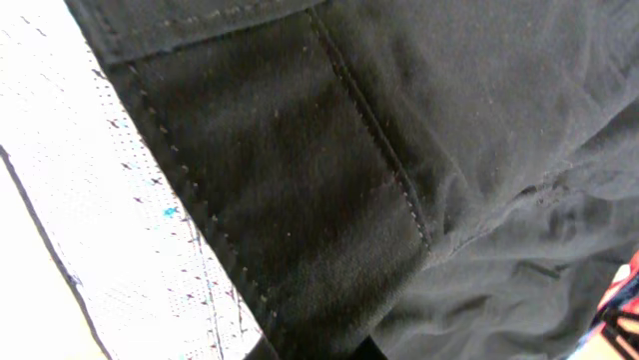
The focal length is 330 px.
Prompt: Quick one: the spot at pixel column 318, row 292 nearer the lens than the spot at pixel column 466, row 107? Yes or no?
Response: yes

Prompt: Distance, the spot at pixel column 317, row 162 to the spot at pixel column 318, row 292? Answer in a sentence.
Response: In the real scene, the spot at pixel column 317, row 162 and the spot at pixel column 318, row 292 are separated by 0.037 meters, point to point.

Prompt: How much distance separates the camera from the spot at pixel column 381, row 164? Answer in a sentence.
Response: The z-distance from the camera to the spot at pixel column 381, row 164 is 0.109 meters.

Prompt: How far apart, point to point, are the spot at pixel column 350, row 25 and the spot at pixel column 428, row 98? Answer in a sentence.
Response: The spot at pixel column 350, row 25 and the spot at pixel column 428, row 98 are 0.046 meters apart.

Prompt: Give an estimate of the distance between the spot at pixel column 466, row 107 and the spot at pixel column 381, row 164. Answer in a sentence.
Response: Between the spot at pixel column 466, row 107 and the spot at pixel column 381, row 164, the distance is 0.063 meters.

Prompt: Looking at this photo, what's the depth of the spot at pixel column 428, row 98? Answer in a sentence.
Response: The z-distance from the camera to the spot at pixel column 428, row 98 is 0.131 meters.

